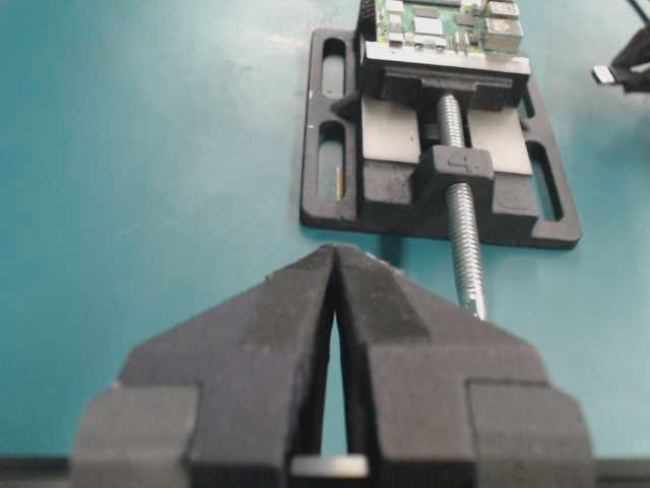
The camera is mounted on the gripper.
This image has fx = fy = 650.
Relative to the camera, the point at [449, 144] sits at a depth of 35.9 centimeters.
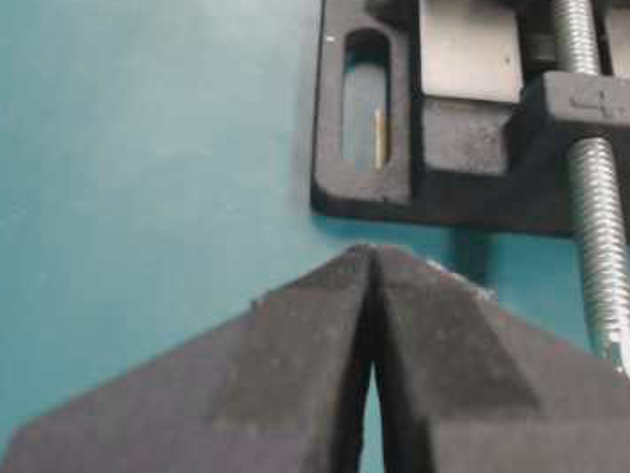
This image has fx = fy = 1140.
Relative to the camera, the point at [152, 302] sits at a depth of 34.3 centimeters.
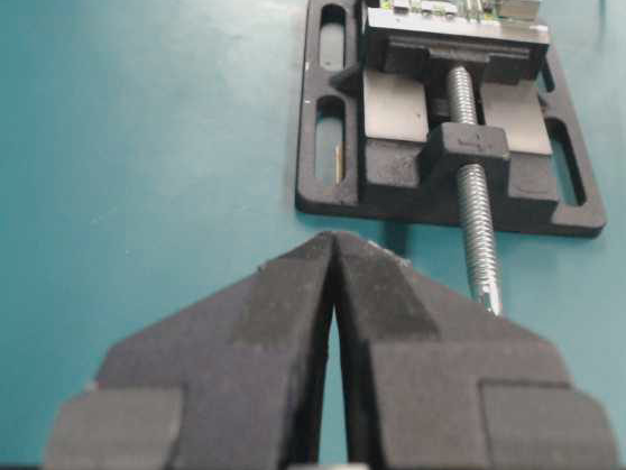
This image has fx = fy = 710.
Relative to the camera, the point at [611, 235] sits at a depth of 38.6 centimeters.
